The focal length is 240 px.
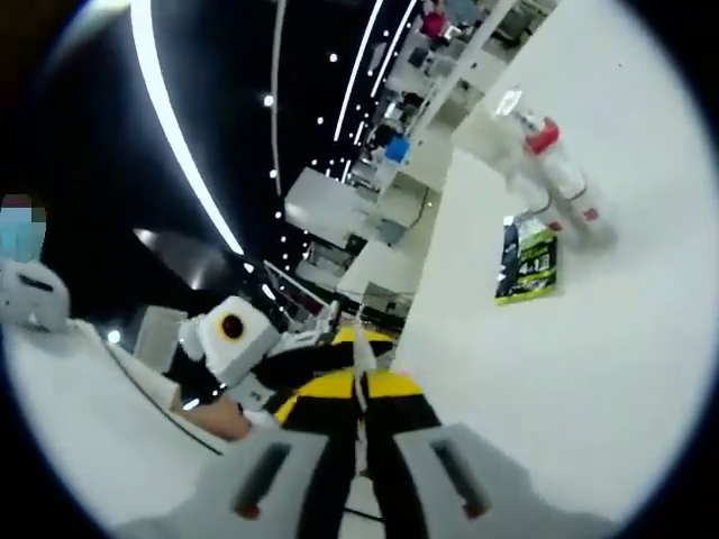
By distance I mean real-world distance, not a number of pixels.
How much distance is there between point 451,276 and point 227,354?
44.1 centimetres

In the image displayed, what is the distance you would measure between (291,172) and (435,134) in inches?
130.46

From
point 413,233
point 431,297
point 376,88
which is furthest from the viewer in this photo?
point 376,88

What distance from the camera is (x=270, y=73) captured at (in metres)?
2.020

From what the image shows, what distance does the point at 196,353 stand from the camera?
0.562 ft

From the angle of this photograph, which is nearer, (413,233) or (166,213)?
(166,213)

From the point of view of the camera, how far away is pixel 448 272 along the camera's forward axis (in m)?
0.496

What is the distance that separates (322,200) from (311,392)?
4.781 meters

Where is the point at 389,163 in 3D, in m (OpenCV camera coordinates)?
(0.399, -1.455, 3.085)

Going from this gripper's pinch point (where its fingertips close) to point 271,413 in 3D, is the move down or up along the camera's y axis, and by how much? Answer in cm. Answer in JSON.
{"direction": "down", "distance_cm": 5.2}

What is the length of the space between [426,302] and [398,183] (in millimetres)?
3535

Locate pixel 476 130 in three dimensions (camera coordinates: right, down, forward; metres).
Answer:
(0.109, -0.127, 0.174)

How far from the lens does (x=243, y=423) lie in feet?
0.712

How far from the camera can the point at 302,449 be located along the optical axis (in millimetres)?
49

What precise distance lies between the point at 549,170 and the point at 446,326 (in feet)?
1.096

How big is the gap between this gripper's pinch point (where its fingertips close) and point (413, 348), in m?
0.398

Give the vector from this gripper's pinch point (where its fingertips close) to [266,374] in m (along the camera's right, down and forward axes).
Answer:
(-0.092, 0.038, 0.048)

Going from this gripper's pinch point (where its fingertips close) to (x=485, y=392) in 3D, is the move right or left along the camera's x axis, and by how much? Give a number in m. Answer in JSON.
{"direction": "right", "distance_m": 0.147}

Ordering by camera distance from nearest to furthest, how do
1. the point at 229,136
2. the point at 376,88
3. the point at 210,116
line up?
the point at 210,116 → the point at 229,136 → the point at 376,88

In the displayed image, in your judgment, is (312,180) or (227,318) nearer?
(227,318)

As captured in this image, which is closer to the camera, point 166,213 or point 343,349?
point 343,349

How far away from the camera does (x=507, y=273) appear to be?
0.299 metres

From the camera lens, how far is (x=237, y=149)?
8.337 ft

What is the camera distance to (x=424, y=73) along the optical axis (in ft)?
12.842

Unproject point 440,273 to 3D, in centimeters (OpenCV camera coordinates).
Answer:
(18.9, 1.7, 53.3)

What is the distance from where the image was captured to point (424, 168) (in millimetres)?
2655

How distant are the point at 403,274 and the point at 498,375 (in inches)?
75.78
